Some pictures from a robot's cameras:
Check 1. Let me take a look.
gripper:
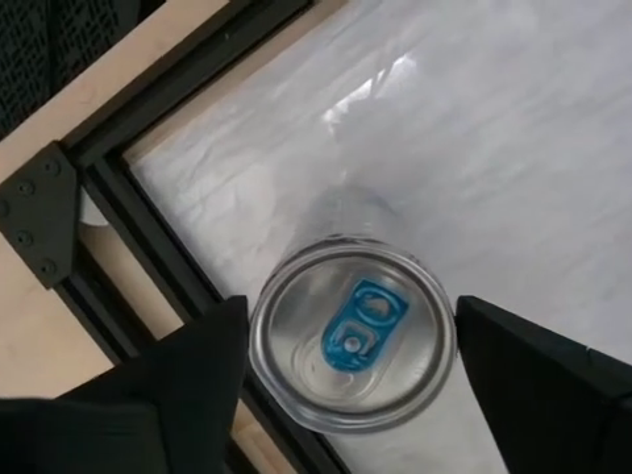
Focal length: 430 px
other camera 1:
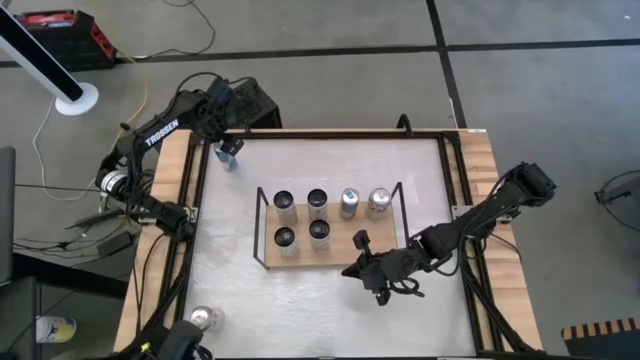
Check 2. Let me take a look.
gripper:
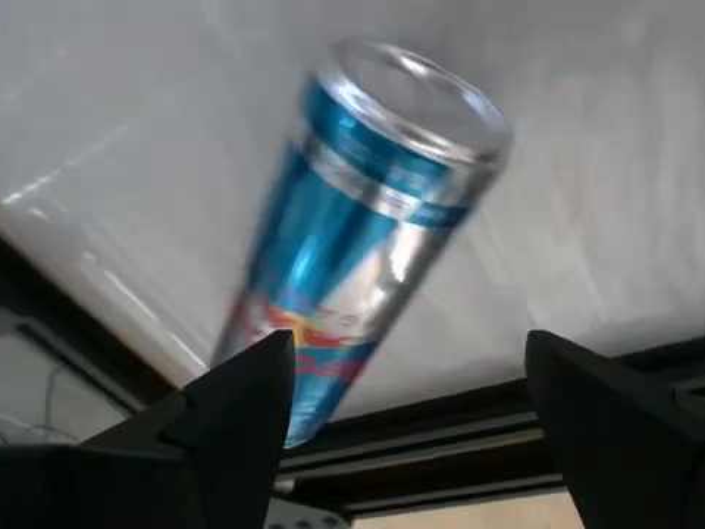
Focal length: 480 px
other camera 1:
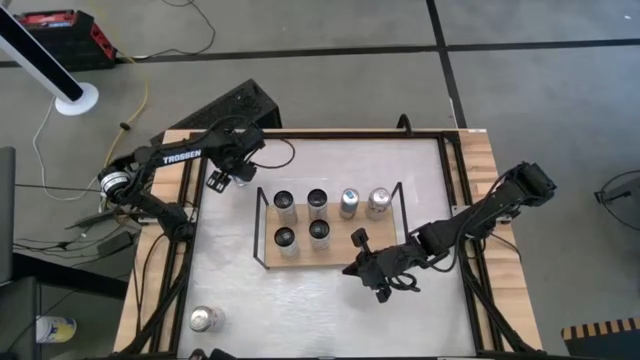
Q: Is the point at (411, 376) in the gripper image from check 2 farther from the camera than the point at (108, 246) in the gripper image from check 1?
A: nope
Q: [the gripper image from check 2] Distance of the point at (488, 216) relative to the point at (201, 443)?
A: about 11 cm
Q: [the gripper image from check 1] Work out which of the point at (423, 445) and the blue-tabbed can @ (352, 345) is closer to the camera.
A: the blue-tabbed can @ (352, 345)
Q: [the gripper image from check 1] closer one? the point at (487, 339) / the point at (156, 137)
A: the point at (487, 339)
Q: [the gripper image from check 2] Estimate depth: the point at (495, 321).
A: about 16 cm
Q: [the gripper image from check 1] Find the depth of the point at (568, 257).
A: about 20 cm
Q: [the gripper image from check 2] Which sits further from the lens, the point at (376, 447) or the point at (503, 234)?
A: the point at (376, 447)
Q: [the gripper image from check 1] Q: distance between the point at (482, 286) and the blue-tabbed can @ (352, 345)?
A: about 13 cm
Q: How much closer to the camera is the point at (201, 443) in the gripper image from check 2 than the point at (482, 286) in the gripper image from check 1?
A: 15 cm
